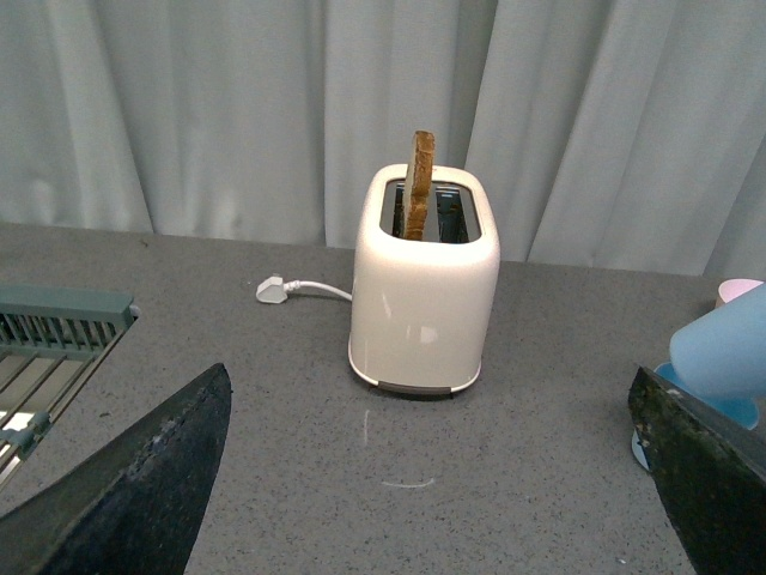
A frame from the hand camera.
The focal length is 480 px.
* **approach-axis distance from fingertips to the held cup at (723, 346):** 19.3 cm
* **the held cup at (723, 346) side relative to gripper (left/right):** right
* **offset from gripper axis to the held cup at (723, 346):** right 23.2 cm and down 13.3 cm
